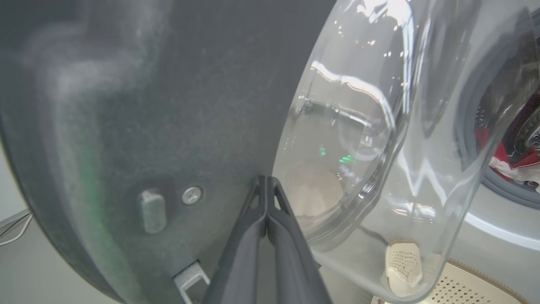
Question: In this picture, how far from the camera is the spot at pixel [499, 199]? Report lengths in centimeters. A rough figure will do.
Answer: 35

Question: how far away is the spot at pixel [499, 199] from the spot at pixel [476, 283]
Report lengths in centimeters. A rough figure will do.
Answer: 19

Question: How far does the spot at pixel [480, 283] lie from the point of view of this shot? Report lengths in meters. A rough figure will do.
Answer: 0.39

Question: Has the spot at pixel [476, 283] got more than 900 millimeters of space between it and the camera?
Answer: No.

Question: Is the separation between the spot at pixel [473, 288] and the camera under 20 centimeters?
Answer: No.

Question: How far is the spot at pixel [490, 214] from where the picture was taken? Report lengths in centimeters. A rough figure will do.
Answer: 37

